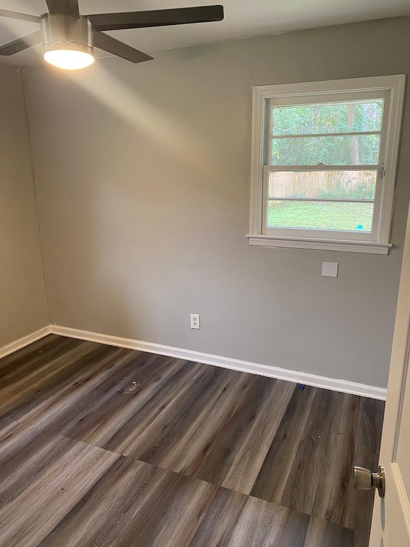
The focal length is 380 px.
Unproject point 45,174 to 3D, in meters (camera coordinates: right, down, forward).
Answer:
(-1.44, -0.89, 3.37)

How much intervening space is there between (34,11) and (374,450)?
3163 millimetres

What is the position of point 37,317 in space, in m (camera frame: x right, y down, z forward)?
(-1.63, 0.43, 3.65)

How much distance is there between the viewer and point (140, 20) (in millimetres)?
1610

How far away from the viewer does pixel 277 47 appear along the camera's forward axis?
244 centimetres

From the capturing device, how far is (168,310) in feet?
10.6

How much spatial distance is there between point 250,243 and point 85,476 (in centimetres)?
181

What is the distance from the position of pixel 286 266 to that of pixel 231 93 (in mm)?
1273

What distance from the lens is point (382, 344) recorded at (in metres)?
2.59

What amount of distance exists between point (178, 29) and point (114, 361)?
252 centimetres

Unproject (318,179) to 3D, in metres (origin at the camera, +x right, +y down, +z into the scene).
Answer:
(0.77, -0.64, 2.55)

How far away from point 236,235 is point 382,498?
2.11 m

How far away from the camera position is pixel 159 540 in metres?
1.65

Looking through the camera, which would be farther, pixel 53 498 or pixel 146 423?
pixel 146 423

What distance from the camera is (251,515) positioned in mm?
1772

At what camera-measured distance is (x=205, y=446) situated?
223cm

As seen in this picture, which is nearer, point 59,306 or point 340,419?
point 340,419

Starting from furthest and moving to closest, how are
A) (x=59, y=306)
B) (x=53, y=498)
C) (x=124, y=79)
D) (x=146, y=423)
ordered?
(x=59, y=306) → (x=124, y=79) → (x=146, y=423) → (x=53, y=498)

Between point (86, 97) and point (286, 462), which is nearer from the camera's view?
point (286, 462)

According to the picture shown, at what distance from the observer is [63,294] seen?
364cm

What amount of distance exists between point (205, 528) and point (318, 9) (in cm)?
270

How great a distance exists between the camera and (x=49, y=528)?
1706 mm

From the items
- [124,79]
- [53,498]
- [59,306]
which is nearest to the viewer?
[53,498]
